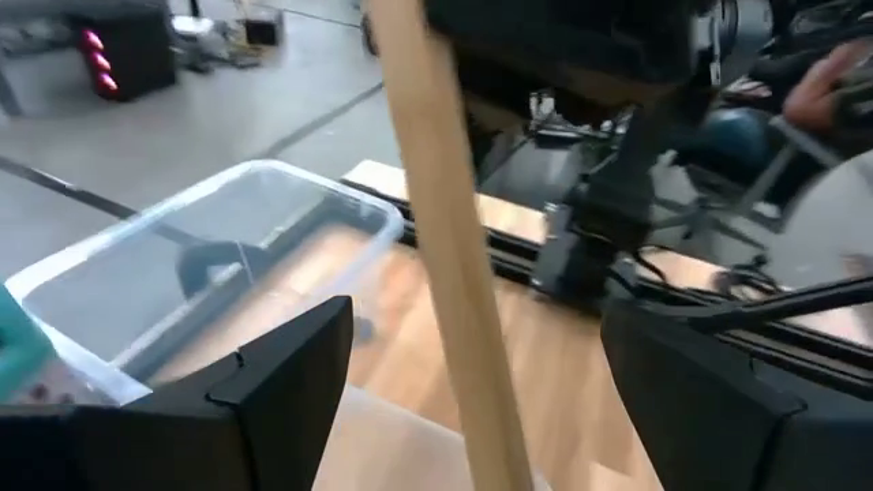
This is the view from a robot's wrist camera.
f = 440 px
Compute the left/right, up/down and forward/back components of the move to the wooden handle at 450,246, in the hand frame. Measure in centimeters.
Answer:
0.7 centimetres to the left; 1.8 centimetres up; 0.8 centimetres forward.
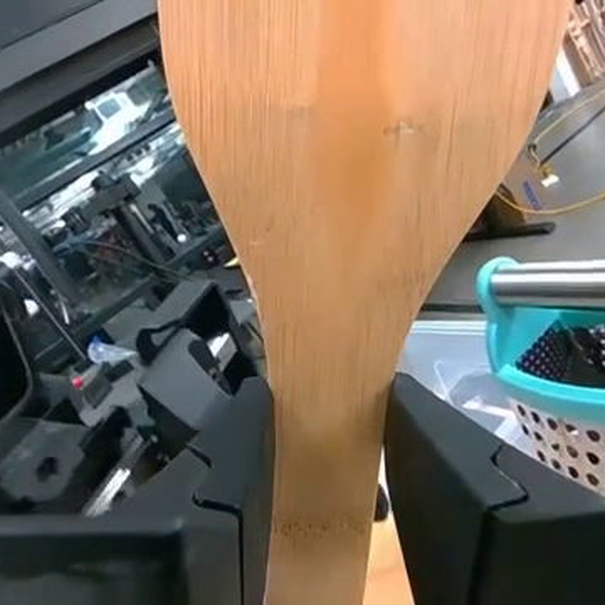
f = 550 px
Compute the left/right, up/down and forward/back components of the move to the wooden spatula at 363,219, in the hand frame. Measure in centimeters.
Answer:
0.3 centimetres to the right; 3.7 centimetres up; 0.6 centimetres back.
